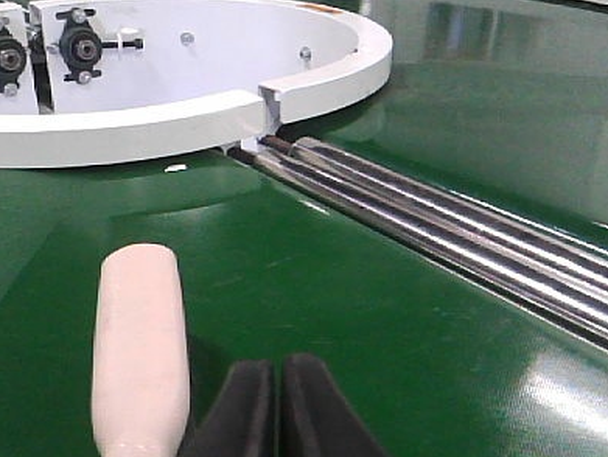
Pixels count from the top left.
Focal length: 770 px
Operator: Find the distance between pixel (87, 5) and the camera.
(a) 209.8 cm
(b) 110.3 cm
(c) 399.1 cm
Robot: b
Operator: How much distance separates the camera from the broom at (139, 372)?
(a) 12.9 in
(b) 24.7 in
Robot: a
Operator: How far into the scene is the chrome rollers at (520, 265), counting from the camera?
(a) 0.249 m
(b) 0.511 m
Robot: b
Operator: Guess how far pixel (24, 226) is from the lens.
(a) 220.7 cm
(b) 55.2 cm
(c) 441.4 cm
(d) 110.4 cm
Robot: b
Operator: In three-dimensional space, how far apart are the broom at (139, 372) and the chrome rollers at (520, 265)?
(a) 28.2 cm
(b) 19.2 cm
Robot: a
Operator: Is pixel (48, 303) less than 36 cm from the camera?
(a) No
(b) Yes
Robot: a
